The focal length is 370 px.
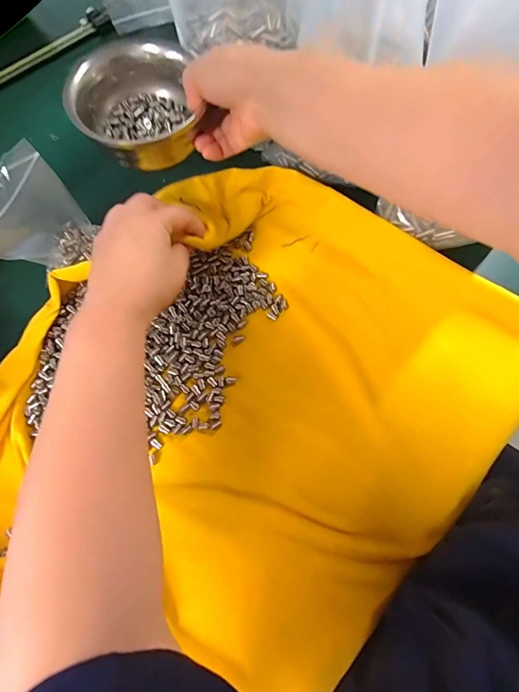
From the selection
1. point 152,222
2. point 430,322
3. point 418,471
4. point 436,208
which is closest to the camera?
point 436,208

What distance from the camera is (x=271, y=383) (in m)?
0.340

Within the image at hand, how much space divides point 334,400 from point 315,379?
0.083 ft

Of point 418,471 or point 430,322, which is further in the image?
point 430,322

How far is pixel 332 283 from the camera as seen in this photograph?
1.213 ft

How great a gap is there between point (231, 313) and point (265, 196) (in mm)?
138

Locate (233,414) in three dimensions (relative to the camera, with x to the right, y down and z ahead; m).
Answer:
(-0.024, 0.063, 0.335)

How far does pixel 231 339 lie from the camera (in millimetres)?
358

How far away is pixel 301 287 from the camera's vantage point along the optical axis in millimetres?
372

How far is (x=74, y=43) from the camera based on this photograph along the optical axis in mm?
513

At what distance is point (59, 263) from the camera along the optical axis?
36.7 centimetres

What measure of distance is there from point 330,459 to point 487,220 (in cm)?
21.3

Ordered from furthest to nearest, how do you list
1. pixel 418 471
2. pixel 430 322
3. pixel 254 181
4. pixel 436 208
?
1. pixel 254 181
2. pixel 430 322
3. pixel 418 471
4. pixel 436 208

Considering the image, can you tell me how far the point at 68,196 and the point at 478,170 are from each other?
1.090ft

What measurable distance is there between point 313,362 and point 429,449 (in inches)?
4.85

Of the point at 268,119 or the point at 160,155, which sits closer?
the point at 268,119

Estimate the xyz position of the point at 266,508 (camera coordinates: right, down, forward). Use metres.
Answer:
(0.006, 0.135, 0.304)

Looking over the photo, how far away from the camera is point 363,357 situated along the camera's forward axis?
343 mm

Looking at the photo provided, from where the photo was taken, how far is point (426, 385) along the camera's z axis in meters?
0.333

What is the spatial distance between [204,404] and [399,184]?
0.237 meters

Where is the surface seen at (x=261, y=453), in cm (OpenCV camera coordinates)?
(0.1, 9.4, 32.0)

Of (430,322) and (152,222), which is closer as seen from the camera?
(152,222)

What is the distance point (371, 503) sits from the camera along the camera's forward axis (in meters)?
0.302
